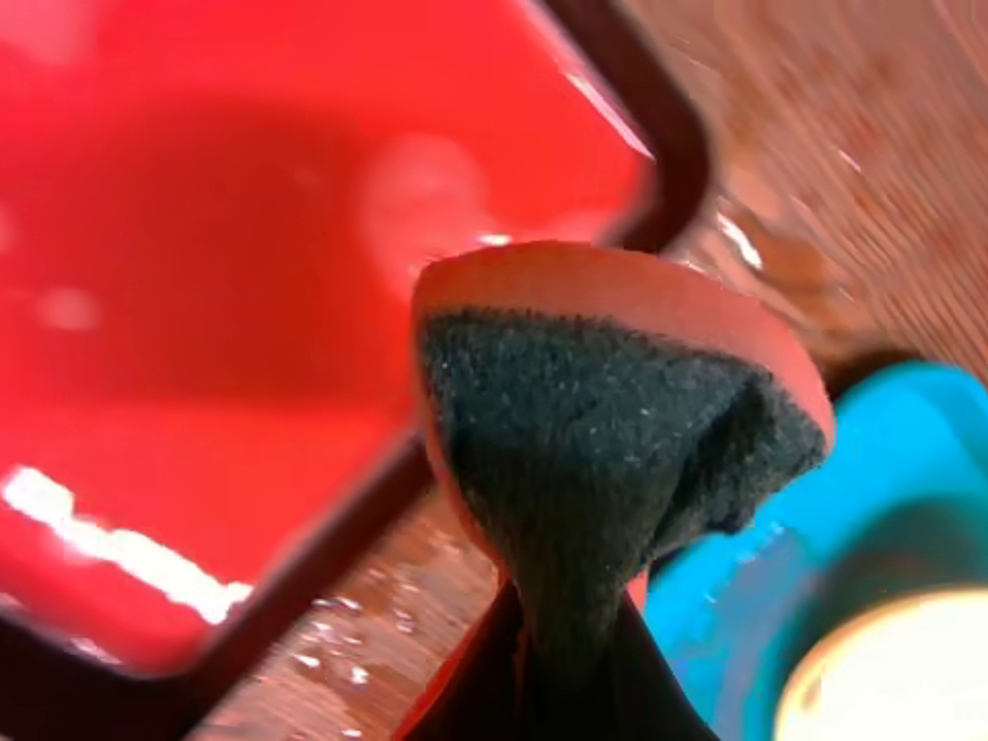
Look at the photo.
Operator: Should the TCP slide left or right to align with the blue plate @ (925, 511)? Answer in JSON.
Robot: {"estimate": "right"}
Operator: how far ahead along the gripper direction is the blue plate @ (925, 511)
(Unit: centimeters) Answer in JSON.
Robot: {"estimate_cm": 17.2}
